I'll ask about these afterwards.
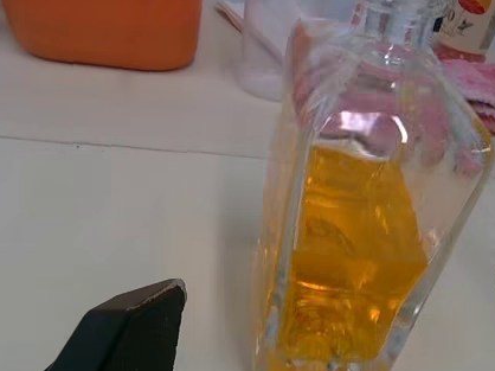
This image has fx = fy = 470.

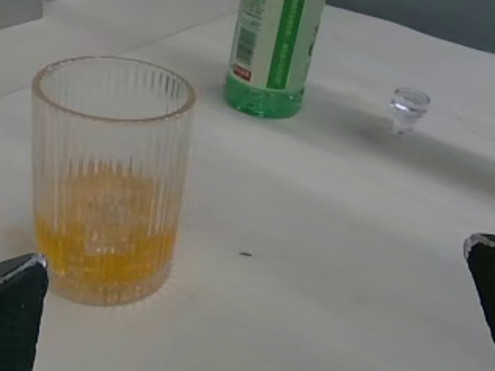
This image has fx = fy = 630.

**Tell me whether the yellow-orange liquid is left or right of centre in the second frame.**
Left

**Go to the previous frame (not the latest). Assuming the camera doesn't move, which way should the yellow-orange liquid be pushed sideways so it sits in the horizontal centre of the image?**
Left

